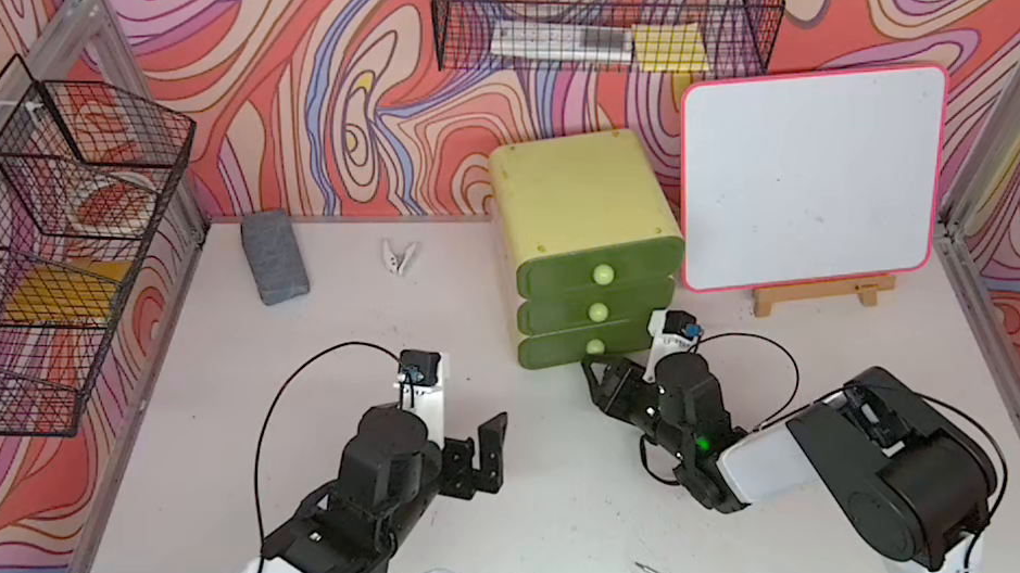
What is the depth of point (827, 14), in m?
1.014
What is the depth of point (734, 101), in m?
0.980
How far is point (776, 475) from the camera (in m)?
0.710
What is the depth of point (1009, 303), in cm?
113.8
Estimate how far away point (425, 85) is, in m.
1.088
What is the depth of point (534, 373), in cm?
103.4
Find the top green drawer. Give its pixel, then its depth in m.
(609, 266), 0.905 m
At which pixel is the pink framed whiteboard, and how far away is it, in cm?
(807, 186), 103.4 cm
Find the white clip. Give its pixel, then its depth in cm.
(395, 262), 114.3 cm
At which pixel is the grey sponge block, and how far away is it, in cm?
(280, 271), 114.1 cm
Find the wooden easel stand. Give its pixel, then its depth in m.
(869, 290), 1.086 m
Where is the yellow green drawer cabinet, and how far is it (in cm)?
(587, 217), 93.0 cm
